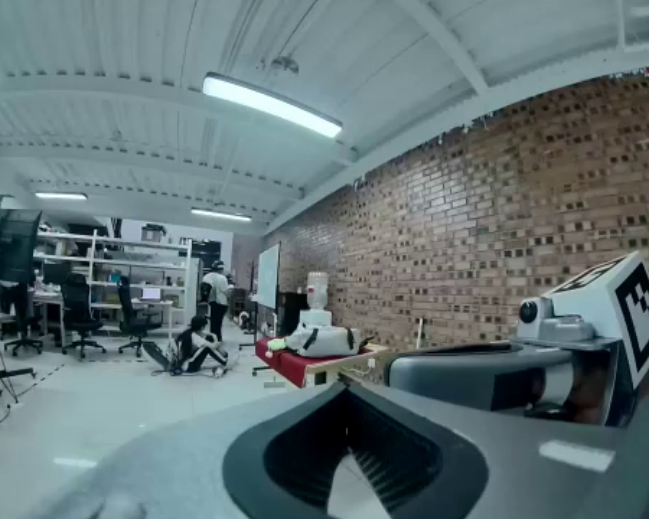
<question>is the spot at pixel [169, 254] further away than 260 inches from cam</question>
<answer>no</answer>
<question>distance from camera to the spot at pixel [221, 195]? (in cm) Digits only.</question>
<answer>431</answer>
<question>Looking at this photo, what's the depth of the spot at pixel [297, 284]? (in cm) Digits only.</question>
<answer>360</answer>
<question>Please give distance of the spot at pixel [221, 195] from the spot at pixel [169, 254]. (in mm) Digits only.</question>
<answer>1942</answer>
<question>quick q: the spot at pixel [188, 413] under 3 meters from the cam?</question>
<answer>yes</answer>
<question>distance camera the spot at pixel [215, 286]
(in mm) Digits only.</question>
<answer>3883</answer>
